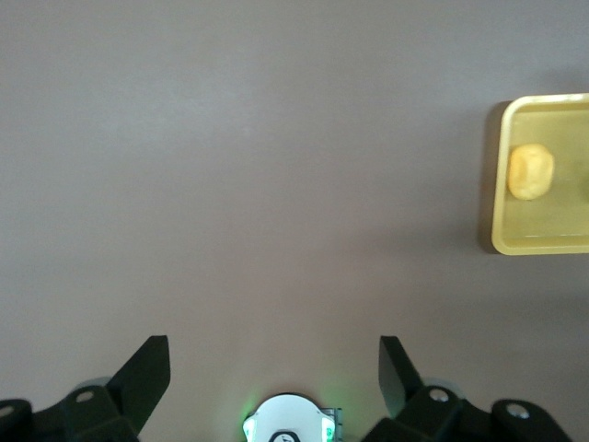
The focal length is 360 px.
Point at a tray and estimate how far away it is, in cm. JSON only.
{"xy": [501, 241], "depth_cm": 61.0}
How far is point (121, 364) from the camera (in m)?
0.71
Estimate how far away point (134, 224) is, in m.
0.65
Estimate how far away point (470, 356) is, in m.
0.67
